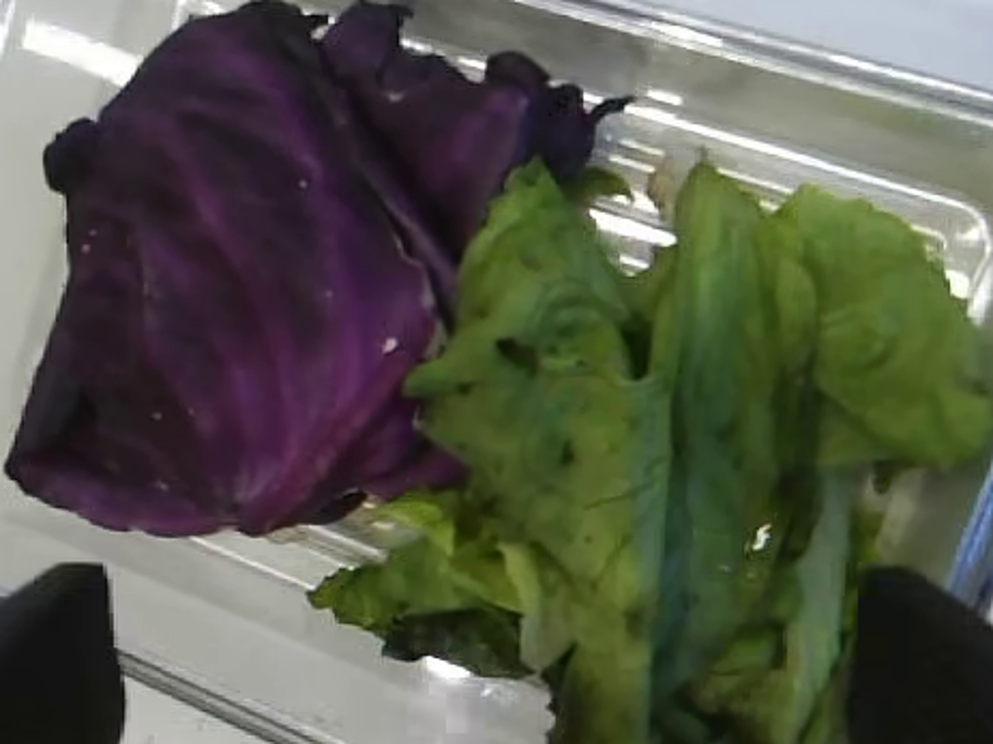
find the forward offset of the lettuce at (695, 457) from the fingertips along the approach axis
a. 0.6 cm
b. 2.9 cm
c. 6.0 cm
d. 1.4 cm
c
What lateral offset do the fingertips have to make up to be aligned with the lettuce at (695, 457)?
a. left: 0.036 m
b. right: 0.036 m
b
